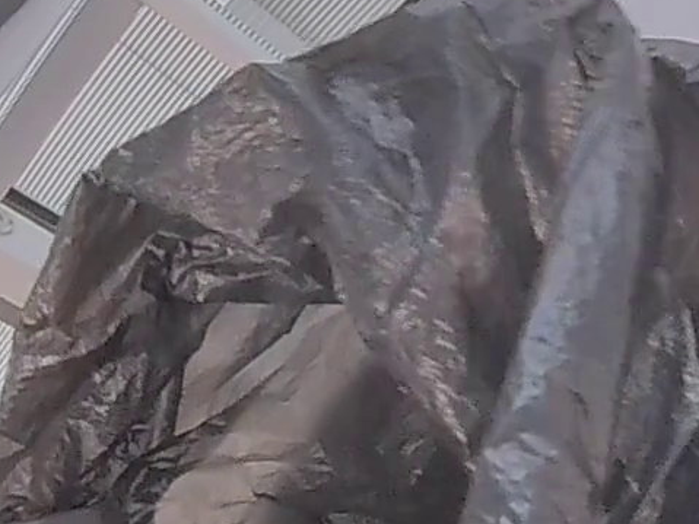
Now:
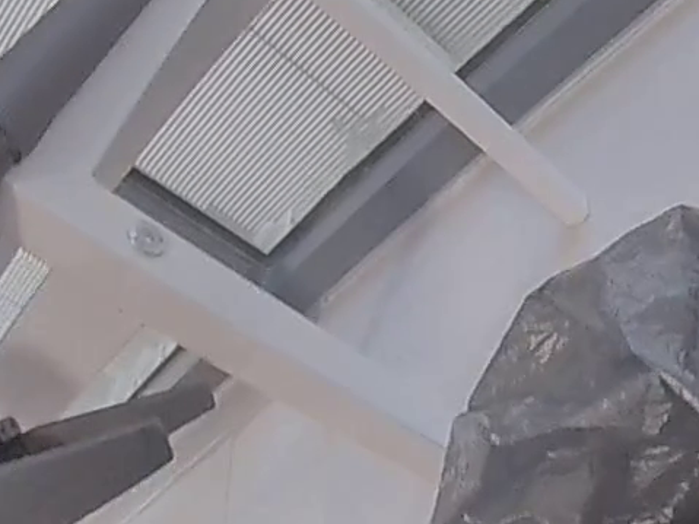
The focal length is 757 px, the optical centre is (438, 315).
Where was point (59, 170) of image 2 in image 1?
out of view
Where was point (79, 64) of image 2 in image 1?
out of view
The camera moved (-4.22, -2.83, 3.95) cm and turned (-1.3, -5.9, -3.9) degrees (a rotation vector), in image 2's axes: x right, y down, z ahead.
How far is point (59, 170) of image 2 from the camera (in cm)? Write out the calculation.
Match in image 1: out of view, so can't triangulate
Estimated depth ~ 23.7 cm
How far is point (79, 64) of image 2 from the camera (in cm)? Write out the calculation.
Match in image 1: out of view, so can't triangulate
Estimated depth ~ 26.2 cm
